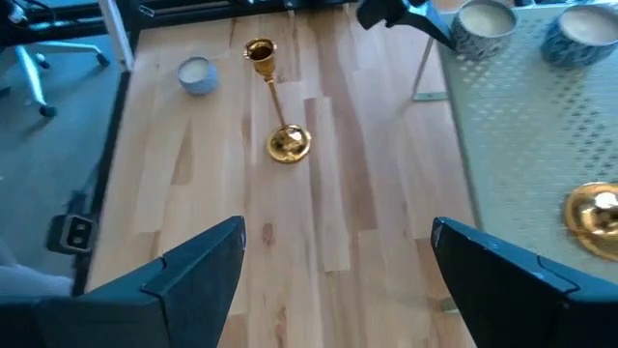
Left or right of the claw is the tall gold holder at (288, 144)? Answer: left
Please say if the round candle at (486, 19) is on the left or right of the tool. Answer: right
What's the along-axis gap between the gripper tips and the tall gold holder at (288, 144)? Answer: 36.9 centimeters
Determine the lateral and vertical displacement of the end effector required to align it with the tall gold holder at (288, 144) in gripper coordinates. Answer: 5.3 centimeters to the left; 6.9 centimeters down
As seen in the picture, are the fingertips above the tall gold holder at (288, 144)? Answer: no
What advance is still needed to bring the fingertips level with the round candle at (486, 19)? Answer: 26.2 centimeters
